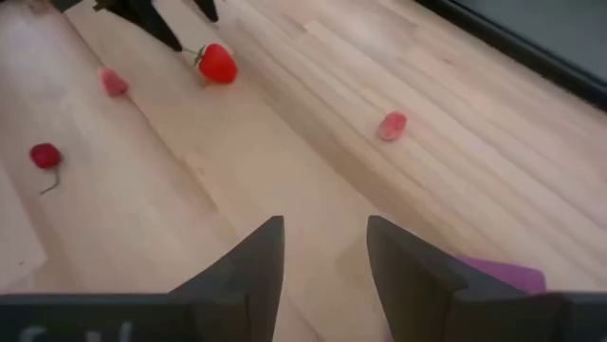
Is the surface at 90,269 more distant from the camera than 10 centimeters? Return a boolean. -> True
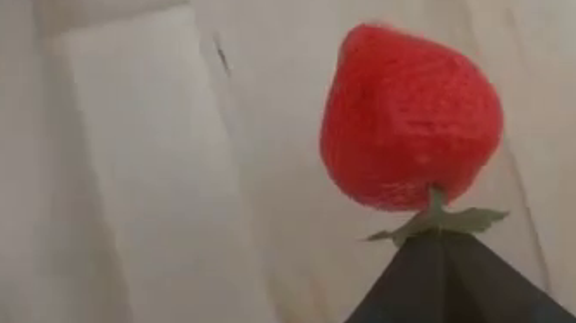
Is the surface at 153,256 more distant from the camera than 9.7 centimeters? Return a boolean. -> True
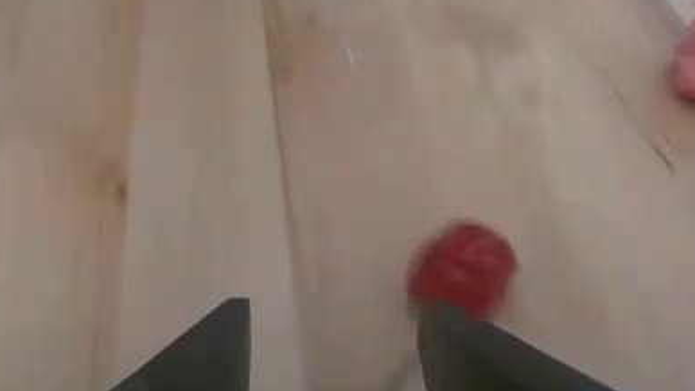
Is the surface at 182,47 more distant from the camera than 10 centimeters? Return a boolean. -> True
